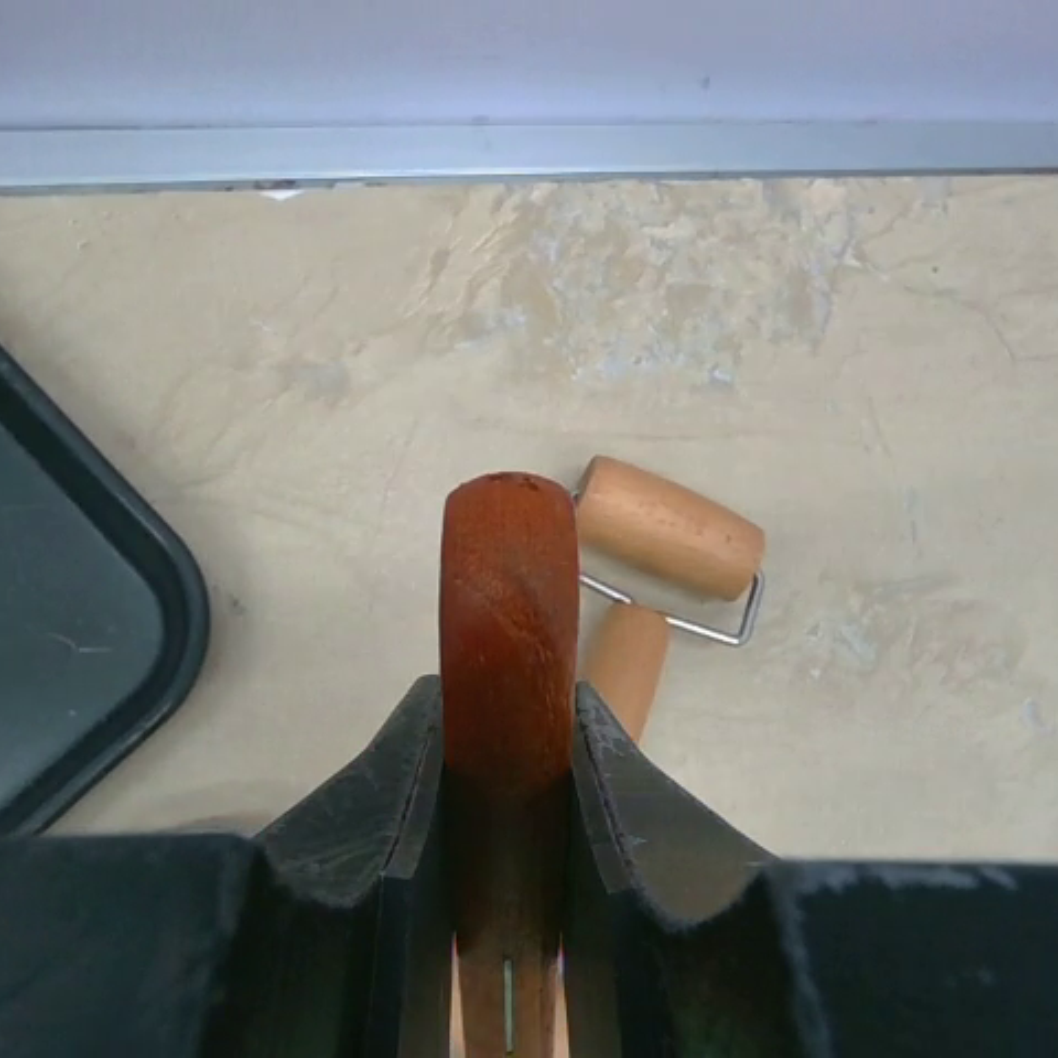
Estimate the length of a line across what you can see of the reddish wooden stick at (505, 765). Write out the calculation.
Physical span ≈ 1.4 cm
Endpoints: (446, 765), (569, 765)
Span in pixels = 569 − 446 = 123 px
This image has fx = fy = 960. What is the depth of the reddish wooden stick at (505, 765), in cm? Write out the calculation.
Distance from the camera = focal length × physical span / span in pixels = 960 × 1.4 / 123 = 10.9 cm
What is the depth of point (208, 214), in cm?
31.9
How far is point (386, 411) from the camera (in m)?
0.315
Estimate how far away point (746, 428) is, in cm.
33.8
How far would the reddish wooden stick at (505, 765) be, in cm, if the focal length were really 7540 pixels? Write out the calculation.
Distance from the camera = focal length × physical span / span in pixels = 7540 × 1.4 / 123 = 85.8 cm
